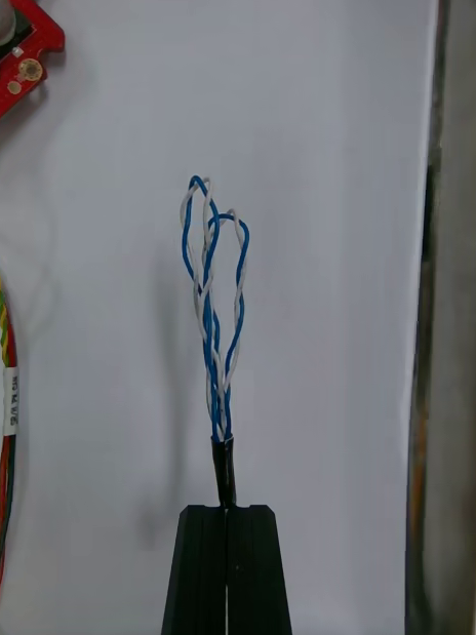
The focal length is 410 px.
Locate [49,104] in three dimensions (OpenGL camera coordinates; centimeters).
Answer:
(-5.7, 6.5, -12.0)

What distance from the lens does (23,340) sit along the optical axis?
13.1 cm

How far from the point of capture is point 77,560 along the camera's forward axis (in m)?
0.147

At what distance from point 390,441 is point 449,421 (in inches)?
0.92

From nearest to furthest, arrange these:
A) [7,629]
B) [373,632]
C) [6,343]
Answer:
[6,343]
[7,629]
[373,632]

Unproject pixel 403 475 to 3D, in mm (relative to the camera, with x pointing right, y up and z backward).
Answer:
(66, -63, -160)

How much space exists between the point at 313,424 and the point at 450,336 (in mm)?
58

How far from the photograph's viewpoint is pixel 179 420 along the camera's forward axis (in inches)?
5.64

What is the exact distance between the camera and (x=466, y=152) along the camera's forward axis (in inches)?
5.29

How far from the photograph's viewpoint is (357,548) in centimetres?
16.3

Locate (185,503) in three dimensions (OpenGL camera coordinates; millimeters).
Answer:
(-20, -69, -149)

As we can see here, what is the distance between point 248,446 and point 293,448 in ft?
0.057

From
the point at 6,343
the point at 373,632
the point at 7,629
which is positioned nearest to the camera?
the point at 6,343

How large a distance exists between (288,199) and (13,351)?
10.4cm

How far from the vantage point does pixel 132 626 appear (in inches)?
6.11

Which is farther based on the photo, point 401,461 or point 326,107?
point 401,461

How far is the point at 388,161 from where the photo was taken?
0.453 feet

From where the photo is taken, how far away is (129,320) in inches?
5.31

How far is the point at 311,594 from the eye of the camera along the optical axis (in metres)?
0.164

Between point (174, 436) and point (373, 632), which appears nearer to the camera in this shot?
point (174, 436)

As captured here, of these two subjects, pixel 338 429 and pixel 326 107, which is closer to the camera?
pixel 326 107

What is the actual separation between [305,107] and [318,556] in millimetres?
167

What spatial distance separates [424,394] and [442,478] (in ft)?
0.104
